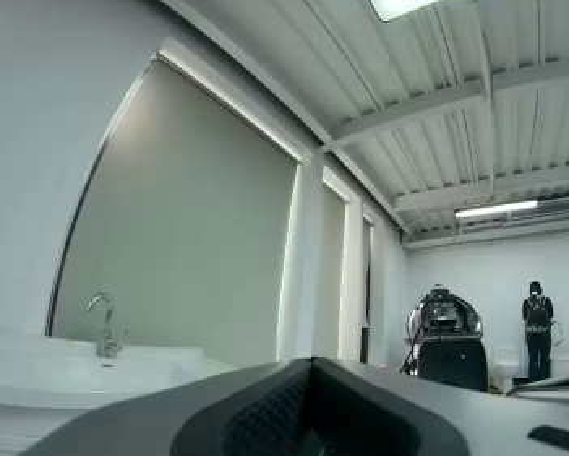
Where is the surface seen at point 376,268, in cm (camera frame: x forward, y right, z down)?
(337.8, 134.5, 59.0)

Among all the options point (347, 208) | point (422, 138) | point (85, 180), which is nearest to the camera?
point (85, 180)

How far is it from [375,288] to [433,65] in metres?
2.784

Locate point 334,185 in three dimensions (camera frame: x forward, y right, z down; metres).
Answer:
(2.803, 0.581, -0.499)

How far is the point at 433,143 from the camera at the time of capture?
2315 mm

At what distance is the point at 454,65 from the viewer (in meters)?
1.448

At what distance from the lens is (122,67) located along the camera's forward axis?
1.079 meters

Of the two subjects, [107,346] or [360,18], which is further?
[360,18]

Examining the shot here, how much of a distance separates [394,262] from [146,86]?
3.795 meters

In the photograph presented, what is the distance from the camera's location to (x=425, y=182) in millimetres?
3015

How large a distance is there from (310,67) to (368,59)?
1.508 ft

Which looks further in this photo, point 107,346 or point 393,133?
point 393,133

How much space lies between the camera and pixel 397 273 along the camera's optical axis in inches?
146.05

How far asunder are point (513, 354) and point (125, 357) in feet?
14.251

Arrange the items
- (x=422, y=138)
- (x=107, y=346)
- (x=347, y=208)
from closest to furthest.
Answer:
(x=107, y=346) → (x=422, y=138) → (x=347, y=208)

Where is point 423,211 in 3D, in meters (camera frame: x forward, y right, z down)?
(3.665, 2.294, -0.291)

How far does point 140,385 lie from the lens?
0.697m

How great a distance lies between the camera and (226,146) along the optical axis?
1767mm

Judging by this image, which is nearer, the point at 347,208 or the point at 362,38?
the point at 362,38

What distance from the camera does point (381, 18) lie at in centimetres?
105.7

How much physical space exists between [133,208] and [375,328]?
3.132m

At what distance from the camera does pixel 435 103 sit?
167.6 cm

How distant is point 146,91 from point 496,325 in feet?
16.119
